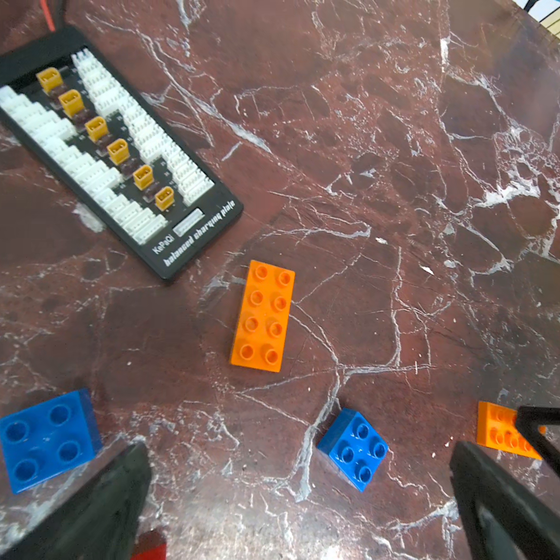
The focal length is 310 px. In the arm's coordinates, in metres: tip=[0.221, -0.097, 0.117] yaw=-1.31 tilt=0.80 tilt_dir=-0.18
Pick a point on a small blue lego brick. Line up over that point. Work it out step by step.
Small blue lego brick: pixel (49, 436)
Where the gripper would land: (226, 409)
Gap right in the picture ≈ -0.083 m
Gap up in the picture ≈ -0.005 m
Picture right, in the arm's axes = (cos(yaw), sin(yaw)) = (cos(-1.31), sin(-1.31)) = (0.258, -0.966)
Picture up, in the arm's axes = (-sin(yaw), cos(yaw)) = (0.966, 0.258)
Move = gap right · picture right + gap up · picture up = -0.083 · (0.258, -0.966) + (-0.005) · (0.966, 0.258) = (-0.026, 0.079) m
Goal = tip + move = (0.221, -0.097) + (-0.026, 0.079) = (0.195, -0.018) m
Length of the move = √((-0.026)² + 0.079²) = 0.083 m
Already lined up (within 0.02 m)? 0.083 ≥ 0.02, so no
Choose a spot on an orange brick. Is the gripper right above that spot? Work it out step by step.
Orange brick: pixel (258, 348)
Where the gripper would land: (226, 409)
Gap right in the picture ≈ 0.016 m
Gap up in the picture ≈ 0.034 m
Picture right, in the arm's axes = (cos(yaw), sin(yaw)) = (cos(-1.31), sin(-1.31)) = (0.258, -0.966)
Picture up, in the arm's axes = (-sin(yaw), cos(yaw)) = (0.966, 0.258)
Move = gap right · picture right + gap up · picture up = 0.016 · (0.258, -0.966) + 0.034 · (0.966, 0.258) = (0.037, -0.007) m
Goal = tip + move = (0.221, -0.097) + (0.037, -0.007) = (0.258, -0.104) m
Length of the move = √(0.037² + (-0.007)²) = 0.038 m
Lined up (within 0.02 m)? 0.038 ≥ 0.02, so no
